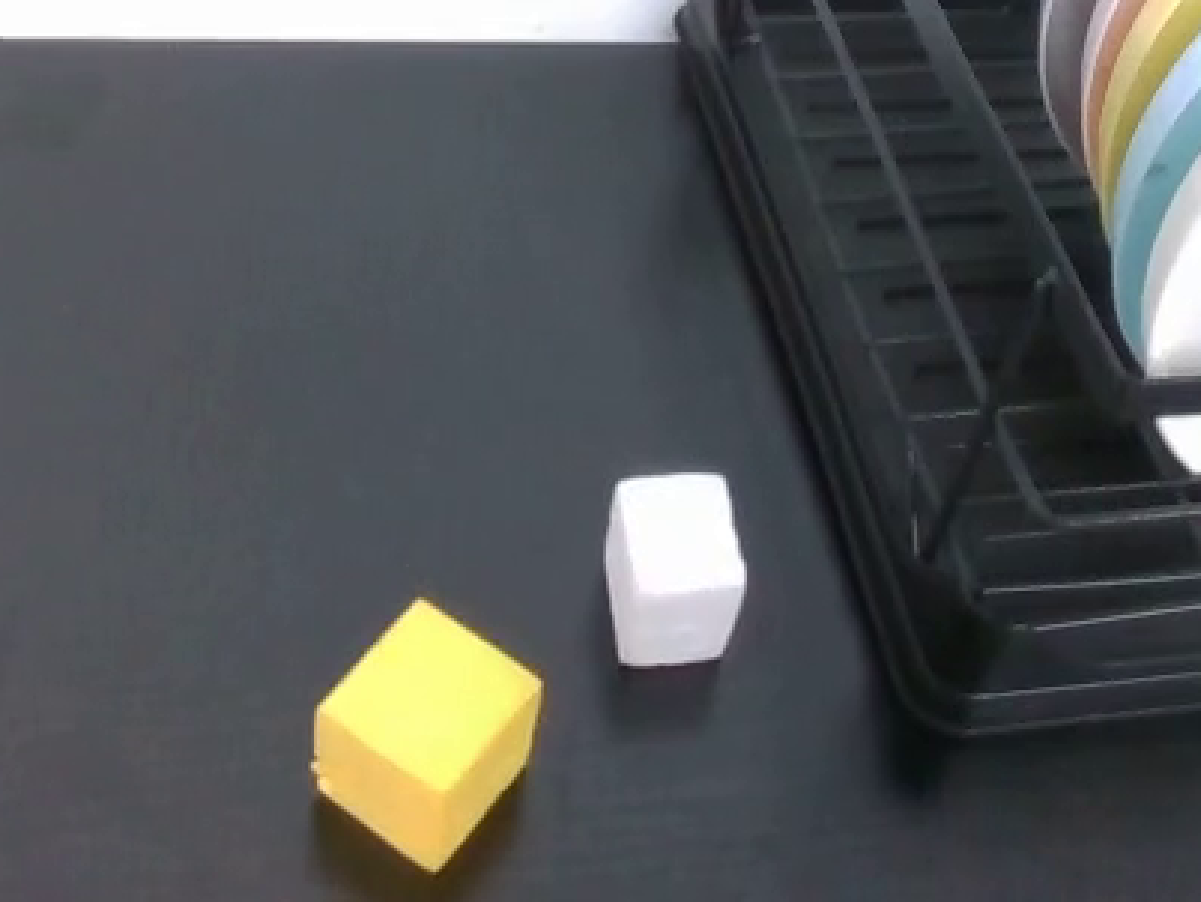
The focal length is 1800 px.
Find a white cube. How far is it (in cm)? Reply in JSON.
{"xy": [673, 560], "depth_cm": 45.7}
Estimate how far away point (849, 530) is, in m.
0.512
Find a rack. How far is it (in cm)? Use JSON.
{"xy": [1053, 574], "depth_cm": 50.2}
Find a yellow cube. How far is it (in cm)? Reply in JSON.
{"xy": [422, 736], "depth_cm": 40.6}
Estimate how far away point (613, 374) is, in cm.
54.9
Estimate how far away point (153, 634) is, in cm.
45.7
